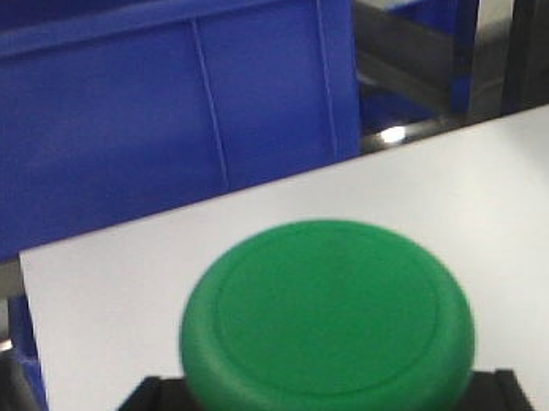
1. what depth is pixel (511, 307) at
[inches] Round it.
19 in
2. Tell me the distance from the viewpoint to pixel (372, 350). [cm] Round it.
9 cm
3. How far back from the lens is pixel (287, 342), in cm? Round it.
9 cm
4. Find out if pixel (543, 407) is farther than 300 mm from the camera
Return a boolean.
true
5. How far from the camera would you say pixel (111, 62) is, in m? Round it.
0.59 m
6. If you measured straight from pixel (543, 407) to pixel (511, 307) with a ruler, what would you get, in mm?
78 mm
